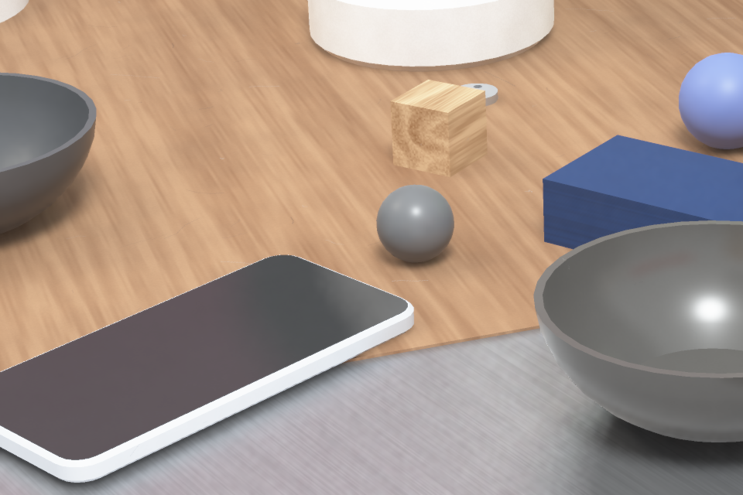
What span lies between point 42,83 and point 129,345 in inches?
7.67

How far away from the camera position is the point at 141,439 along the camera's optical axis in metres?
0.817

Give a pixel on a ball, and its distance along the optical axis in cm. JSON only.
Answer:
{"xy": [415, 223], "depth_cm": 93.2}

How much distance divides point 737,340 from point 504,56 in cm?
31.1

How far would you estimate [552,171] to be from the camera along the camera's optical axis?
102.5 centimetres

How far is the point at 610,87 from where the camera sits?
1.110 m

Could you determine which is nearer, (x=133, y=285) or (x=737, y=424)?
(x=737, y=424)

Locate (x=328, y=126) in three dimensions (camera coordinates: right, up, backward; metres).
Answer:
(-0.019, 0.052, -1.083)

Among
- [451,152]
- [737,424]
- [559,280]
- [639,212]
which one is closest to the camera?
[737,424]

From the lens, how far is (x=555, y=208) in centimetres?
95.2

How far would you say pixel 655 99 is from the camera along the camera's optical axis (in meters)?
1.093

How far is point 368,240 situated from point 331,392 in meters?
0.125

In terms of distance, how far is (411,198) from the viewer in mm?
936

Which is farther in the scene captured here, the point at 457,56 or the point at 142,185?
the point at 457,56

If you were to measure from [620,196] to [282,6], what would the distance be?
13.65 inches

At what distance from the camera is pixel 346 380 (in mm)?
866

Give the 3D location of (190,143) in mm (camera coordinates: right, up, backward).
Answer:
(-78, 45, -1073)

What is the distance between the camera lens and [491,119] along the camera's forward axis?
42.57 inches
